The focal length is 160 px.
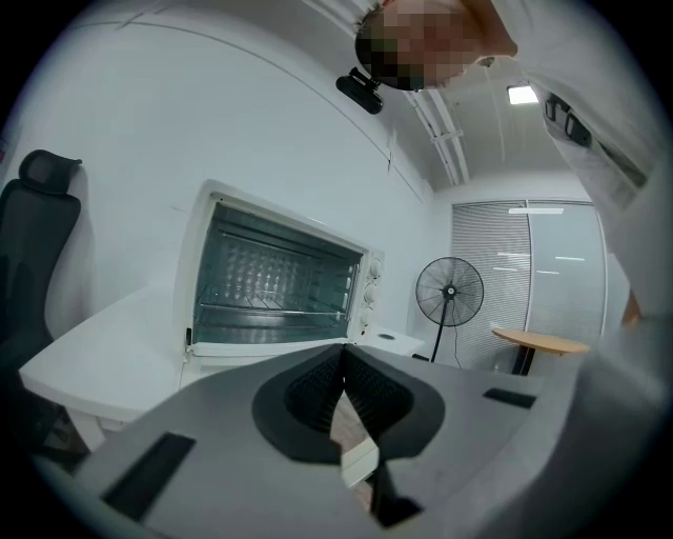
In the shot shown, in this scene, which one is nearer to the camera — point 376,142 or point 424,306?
point 376,142

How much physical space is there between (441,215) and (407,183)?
0.944m

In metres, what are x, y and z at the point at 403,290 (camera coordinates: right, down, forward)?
(0.676, 0.214, 1.576)

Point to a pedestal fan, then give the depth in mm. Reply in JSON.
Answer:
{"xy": [449, 297], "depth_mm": 1489}

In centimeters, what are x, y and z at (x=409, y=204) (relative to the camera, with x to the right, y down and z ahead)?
(75.4, -68.6, 153.0)

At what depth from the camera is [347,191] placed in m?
0.979

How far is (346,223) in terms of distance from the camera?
100.3 cm

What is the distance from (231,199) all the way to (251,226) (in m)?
0.077

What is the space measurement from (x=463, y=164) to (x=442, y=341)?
230.7 cm

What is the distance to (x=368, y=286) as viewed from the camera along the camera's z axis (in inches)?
15.13

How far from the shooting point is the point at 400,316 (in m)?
1.594

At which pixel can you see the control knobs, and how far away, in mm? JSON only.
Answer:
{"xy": [368, 297], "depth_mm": 384}

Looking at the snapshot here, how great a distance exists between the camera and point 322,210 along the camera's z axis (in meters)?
0.876

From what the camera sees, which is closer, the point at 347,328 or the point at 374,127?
the point at 347,328

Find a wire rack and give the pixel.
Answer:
(274, 308)

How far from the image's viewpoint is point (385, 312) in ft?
4.563

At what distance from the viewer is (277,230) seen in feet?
0.917

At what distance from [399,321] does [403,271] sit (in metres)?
0.542

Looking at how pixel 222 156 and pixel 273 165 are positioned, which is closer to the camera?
pixel 222 156

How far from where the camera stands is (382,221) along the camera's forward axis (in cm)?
124.1
